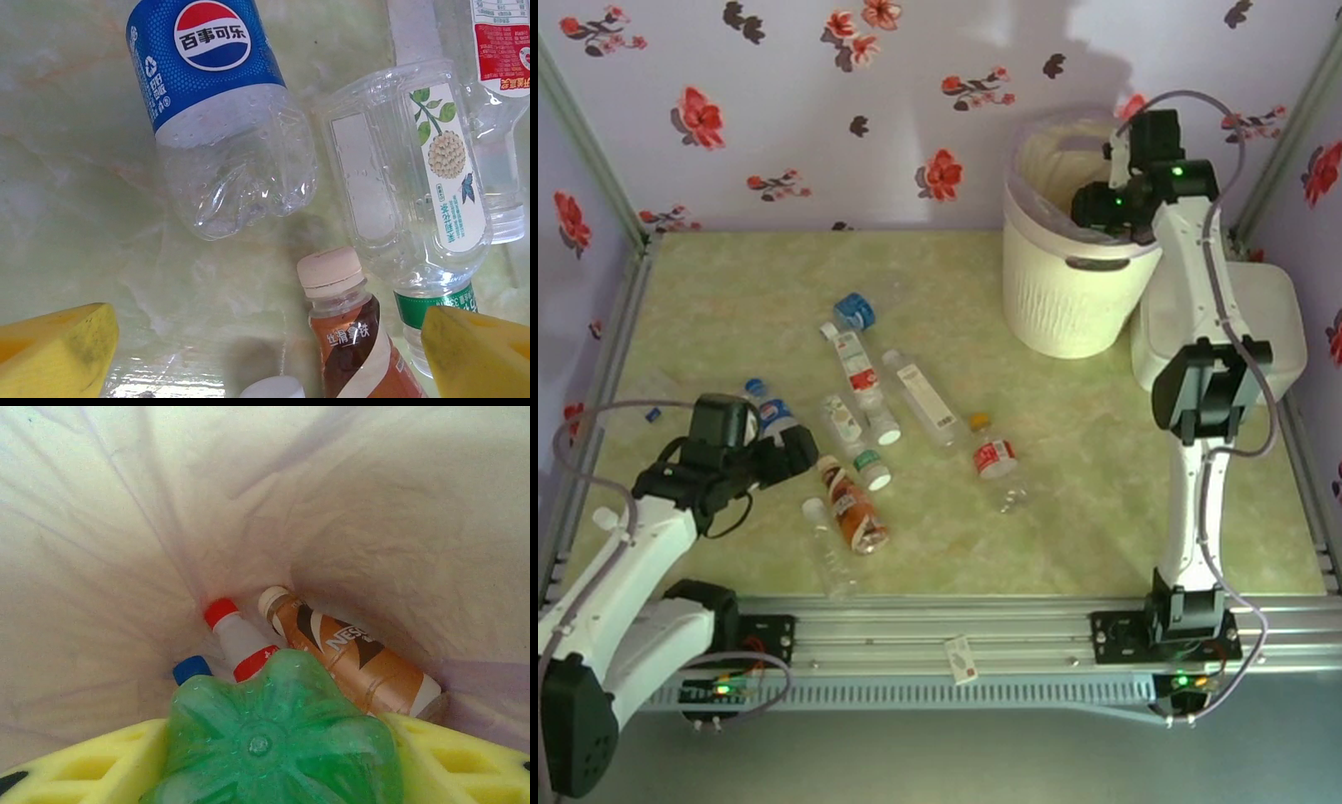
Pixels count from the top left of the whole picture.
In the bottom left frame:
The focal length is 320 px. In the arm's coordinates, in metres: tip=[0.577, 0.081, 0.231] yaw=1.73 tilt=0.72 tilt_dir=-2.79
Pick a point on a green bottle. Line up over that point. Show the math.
Green bottle: at (277, 738)
Going straight down, the gripper lands at: (273, 731)
Error right in the image: about 0.004 m
Error up in the image: about 0.000 m
Image right, in the arm's axes = (cos(yaw), sin(yaw)) = (cos(1.73), sin(1.73)) = (-0.159, 0.987)
Image up, in the arm's axes = (-sin(yaw), cos(yaw)) = (-0.987, -0.159)
Move = error right * image right + error up * image up = 0.004 * (-0.159, 0.987) + 0.000 * (-0.987, -0.159) = (-0.001, 0.004) m
New position = tip + move = (0.577, 0.081) + (-0.001, 0.004) = (0.576, 0.085) m
Distance to move = sqrt((-0.001)^2 + 0.004^2) = 0.004 m
Lined up before the move (within 0.02 m)? 0.004 < 0.02, so yes
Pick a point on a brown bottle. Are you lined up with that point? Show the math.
Brown bottle: at (356, 656)
Going straight down, the gripper lands at: (273, 731)
Error right in the image: about 0.035 m
Error up in the image: about 0.035 m
Image right, in the arm's axes = (cos(yaw), sin(yaw)) = (cos(1.73), sin(1.73)) = (-0.159, 0.987)
Image up, in the arm's axes = (-sin(yaw), cos(yaw)) = (-0.987, -0.159)
Move = error right * image right + error up * image up = 0.035 * (-0.159, 0.987) + 0.035 * (-0.987, -0.159) = (-0.040, 0.029) m
New position = tip + move = (0.577, 0.081) + (-0.040, 0.029) = (0.537, 0.110) m
Distance to move = sqrt((-0.040)^2 + 0.029^2) = 0.049 m
Lined up (within 0.02 m)? 0.049 >= 0.02, so no
